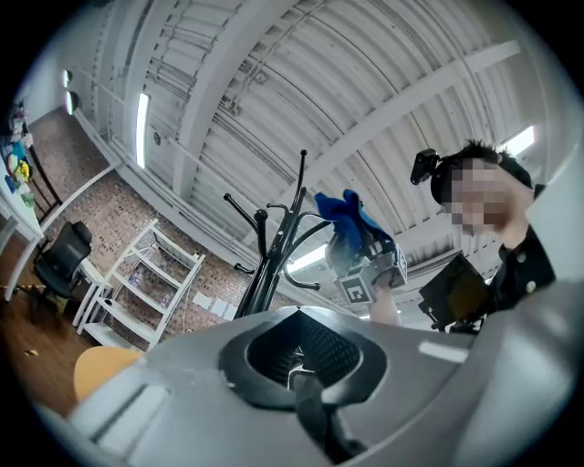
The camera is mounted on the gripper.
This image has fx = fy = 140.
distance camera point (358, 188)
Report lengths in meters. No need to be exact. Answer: 1.68m
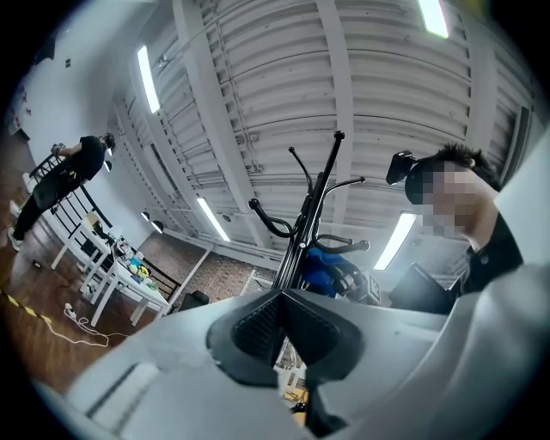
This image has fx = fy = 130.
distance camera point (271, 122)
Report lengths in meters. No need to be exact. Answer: 1.44m
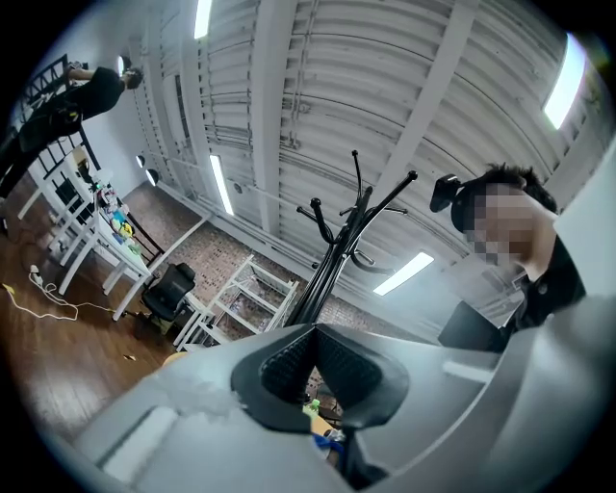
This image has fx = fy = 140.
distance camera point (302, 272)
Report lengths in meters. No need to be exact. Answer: 3.19m
